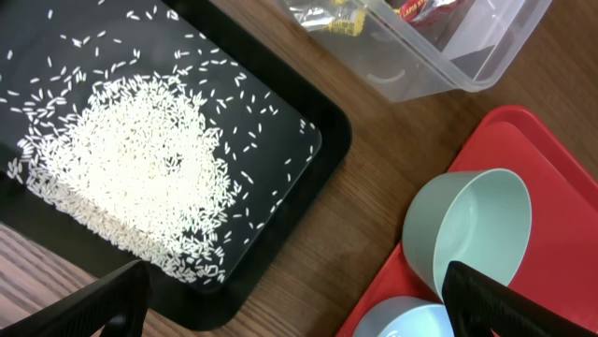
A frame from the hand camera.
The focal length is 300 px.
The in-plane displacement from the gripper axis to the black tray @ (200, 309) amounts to 7.2 cm left and 11.9 cm down.
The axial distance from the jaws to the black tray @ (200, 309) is 8.4 cm.
